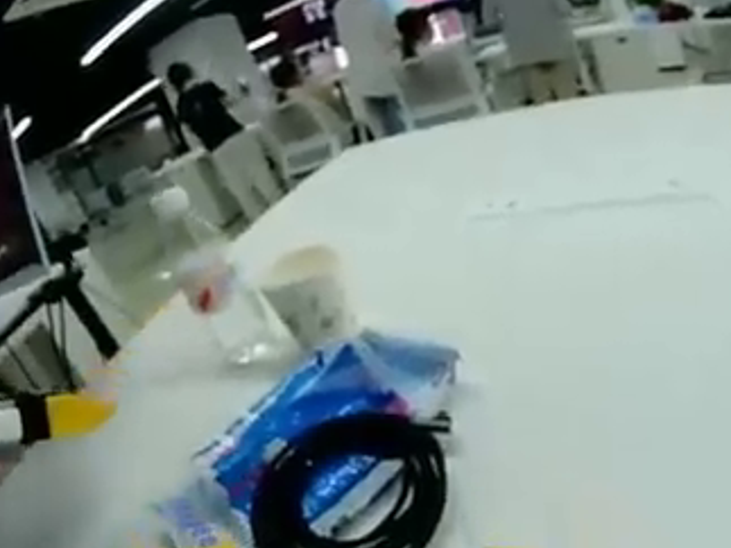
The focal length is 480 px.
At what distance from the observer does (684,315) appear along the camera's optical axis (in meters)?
0.288

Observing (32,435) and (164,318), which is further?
(164,318)

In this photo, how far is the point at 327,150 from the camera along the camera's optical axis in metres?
3.106

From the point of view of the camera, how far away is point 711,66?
243.8cm

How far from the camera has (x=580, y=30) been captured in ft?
8.693

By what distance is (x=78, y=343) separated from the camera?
5.567 feet

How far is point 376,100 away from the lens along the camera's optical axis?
2.984 m

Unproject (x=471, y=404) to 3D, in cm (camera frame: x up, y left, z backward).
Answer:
(-8.4, -7.0, -29.9)

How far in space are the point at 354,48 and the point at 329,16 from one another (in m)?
0.752

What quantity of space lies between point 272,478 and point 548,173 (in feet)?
1.746

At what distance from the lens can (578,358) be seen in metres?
0.297

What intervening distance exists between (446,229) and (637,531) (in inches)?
16.40

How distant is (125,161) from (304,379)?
5.256m

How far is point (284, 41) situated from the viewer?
11.325ft

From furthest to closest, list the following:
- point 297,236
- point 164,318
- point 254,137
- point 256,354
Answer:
1. point 254,137
2. point 297,236
3. point 164,318
4. point 256,354

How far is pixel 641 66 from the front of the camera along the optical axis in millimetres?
2601

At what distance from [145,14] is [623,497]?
5.393 m

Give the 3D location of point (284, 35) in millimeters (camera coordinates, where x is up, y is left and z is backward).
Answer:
(1912, 622, -3434)

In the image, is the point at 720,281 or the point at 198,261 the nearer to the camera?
the point at 720,281

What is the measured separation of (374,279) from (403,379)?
0.216 metres

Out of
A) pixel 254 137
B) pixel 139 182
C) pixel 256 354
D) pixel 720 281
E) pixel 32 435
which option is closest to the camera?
pixel 32 435

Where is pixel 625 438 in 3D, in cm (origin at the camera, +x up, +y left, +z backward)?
(-8.7, -14.6, -22.7)
